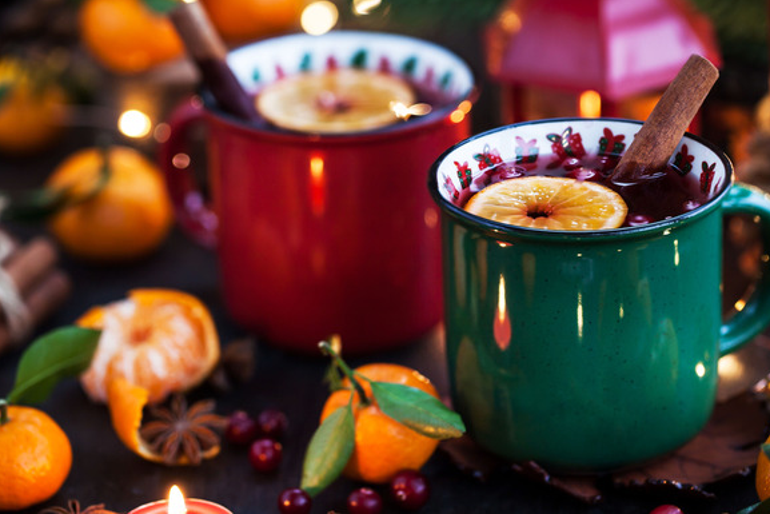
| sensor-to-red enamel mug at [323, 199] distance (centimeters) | 50.1 |
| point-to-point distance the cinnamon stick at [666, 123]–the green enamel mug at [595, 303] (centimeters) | 5.5 |
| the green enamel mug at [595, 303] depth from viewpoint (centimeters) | 42.5 |
